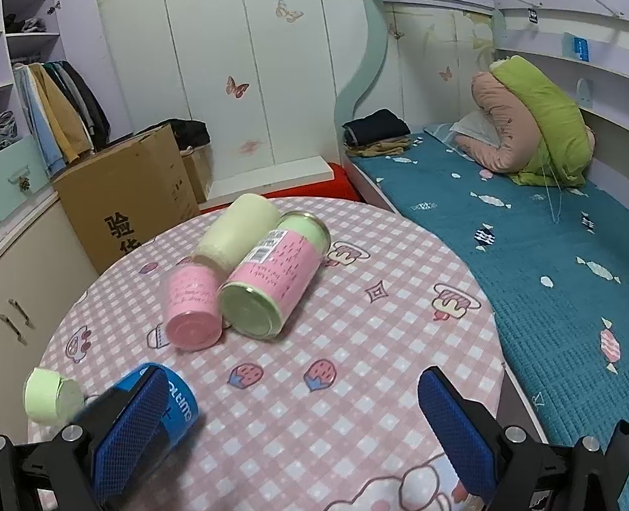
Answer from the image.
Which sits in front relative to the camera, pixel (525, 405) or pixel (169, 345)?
pixel (169, 345)
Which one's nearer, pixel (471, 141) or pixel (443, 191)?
pixel (443, 191)
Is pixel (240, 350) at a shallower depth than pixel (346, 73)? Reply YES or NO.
YES
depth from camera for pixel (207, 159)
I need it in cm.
160.2 centimeters
